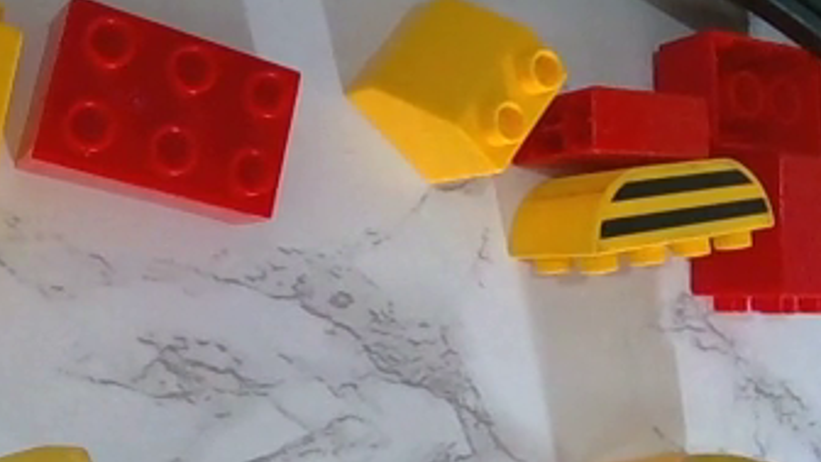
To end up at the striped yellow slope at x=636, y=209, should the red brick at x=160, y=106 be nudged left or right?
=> right
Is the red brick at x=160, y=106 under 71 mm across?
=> yes
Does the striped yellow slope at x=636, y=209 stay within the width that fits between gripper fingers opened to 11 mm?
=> no
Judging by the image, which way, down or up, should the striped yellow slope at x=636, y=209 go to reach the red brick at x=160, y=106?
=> up
